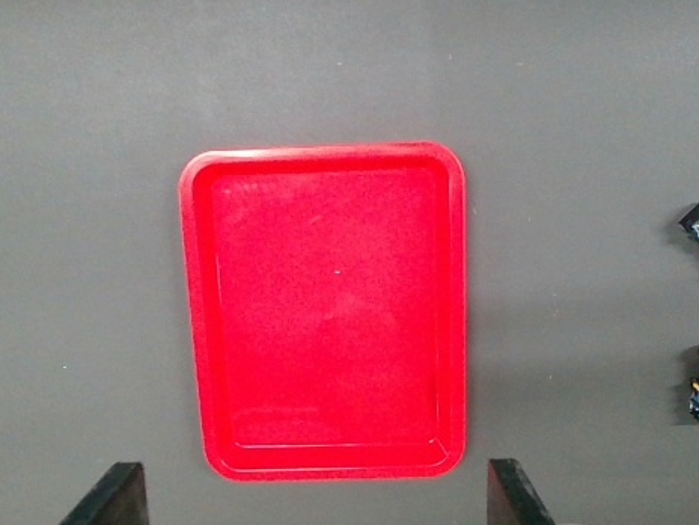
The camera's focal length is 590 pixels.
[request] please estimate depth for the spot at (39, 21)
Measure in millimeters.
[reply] I'd say 554 mm.
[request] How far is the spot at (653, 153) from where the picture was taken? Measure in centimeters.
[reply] 55.6 cm or so.
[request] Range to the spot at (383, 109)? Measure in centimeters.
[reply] About 55.7 cm.
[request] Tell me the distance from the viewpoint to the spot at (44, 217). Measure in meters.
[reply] Approximately 0.586 m.
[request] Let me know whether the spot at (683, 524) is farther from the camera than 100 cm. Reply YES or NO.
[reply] NO
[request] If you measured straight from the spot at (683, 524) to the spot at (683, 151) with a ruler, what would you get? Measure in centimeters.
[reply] About 39.9 cm, straight-line.
